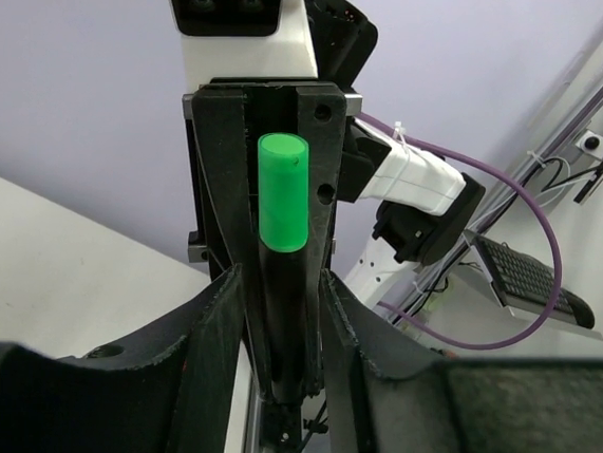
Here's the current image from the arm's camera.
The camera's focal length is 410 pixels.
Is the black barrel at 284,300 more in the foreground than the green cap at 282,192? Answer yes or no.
no

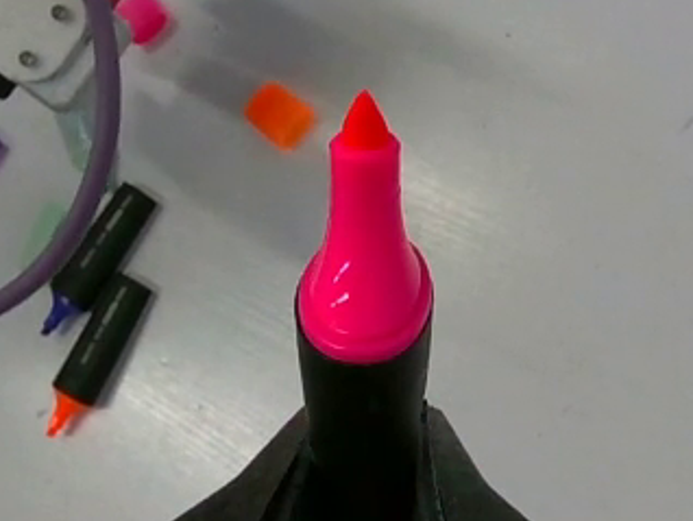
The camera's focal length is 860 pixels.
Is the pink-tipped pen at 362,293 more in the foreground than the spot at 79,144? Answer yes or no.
yes

